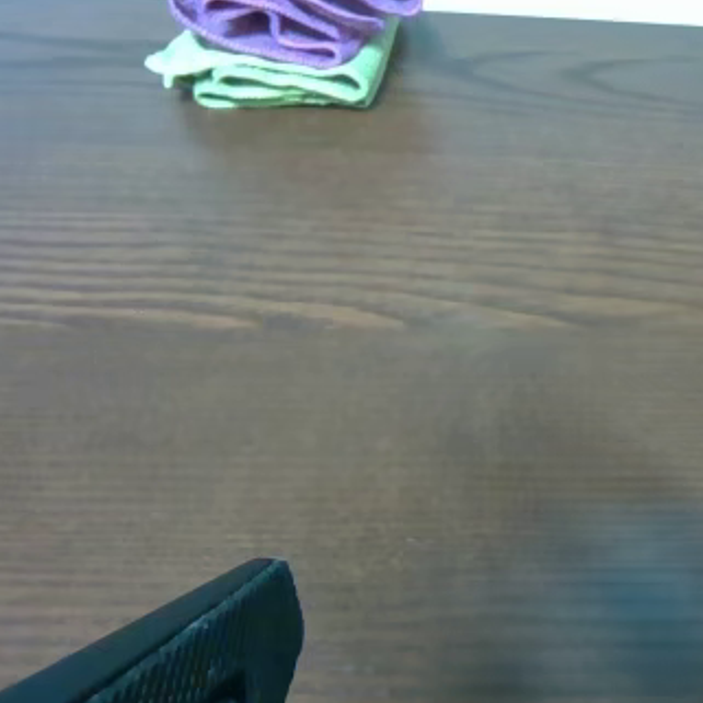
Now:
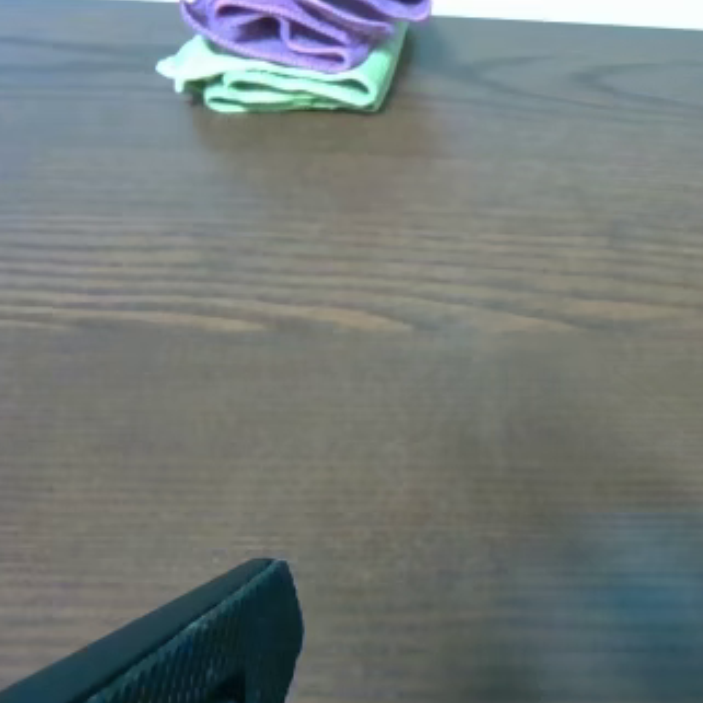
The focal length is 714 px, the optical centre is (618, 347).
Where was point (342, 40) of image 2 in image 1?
[333, 35]
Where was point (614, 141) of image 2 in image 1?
[607, 137]
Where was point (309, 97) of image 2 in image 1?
[300, 93]
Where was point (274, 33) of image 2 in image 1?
[264, 28]
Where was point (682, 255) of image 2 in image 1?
[675, 251]
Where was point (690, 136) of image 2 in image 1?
[683, 132]
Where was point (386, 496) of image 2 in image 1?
[378, 492]
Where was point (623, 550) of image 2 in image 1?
[615, 546]
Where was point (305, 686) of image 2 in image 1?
[298, 684]
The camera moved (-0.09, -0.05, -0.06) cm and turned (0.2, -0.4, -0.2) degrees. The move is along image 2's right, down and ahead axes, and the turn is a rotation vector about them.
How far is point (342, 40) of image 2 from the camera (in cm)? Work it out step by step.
Same point in image 1: (333, 35)
Lens distortion: small
Corrected for the turn = (333, 35) rotated by (-0.2, 0.4, 0.2) degrees = (340, 38)
Disparity in x = 340 - 342 = -2 px, too small to triangulate
Depth ~ 41.0 cm
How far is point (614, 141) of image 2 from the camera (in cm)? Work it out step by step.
Same point in image 1: (607, 137)
Lens distortion: small
Corrected for the turn = (607, 137) rotated by (-0.2, 0.4, 0.2) degrees = (613, 140)
Disparity in x = 613 - 614 = -1 px, too small to triangulate
Depth ~ 44.2 cm
